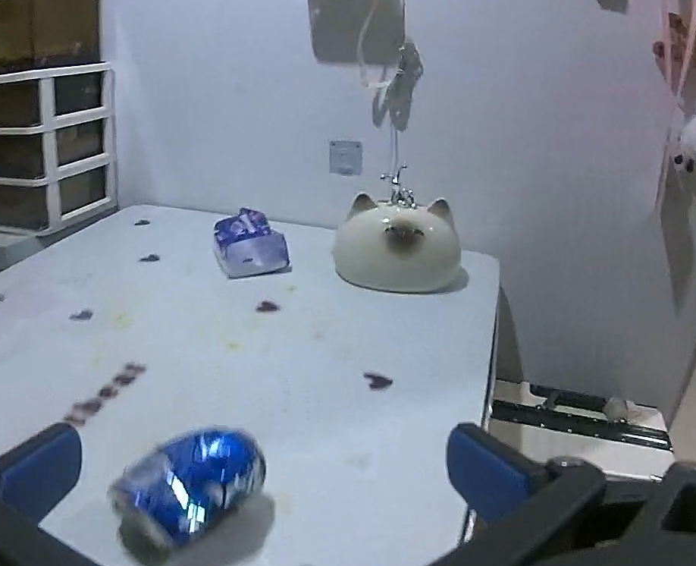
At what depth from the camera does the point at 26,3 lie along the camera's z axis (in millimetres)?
743

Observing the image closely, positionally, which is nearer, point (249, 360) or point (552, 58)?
point (249, 360)

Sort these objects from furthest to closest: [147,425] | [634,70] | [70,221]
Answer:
[70,221]
[634,70]
[147,425]

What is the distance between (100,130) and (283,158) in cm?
36.8

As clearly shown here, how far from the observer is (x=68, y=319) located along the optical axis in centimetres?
62.7

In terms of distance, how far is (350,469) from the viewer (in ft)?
1.456

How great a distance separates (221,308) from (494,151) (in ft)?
1.579

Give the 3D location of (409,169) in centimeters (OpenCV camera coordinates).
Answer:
(10.1, -18.2, 89.9)

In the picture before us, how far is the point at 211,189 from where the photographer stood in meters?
1.011

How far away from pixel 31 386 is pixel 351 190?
0.606 meters

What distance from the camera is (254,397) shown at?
1.718ft

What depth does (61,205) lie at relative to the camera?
35.55 inches

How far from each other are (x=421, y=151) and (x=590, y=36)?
0.333m

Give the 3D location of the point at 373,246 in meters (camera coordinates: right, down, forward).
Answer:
(0.034, -0.048, 0.740)

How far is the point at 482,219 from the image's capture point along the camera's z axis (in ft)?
2.934

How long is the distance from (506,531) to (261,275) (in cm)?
72.7

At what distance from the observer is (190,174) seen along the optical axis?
39.86 inches

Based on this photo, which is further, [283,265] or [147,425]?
[283,265]

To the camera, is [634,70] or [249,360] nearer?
[249,360]

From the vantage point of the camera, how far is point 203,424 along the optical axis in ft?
1.574

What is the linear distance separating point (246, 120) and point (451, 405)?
63.5cm

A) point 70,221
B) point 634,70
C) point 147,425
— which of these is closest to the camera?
point 147,425

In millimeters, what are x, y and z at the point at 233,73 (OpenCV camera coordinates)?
(-191, -364, 916)
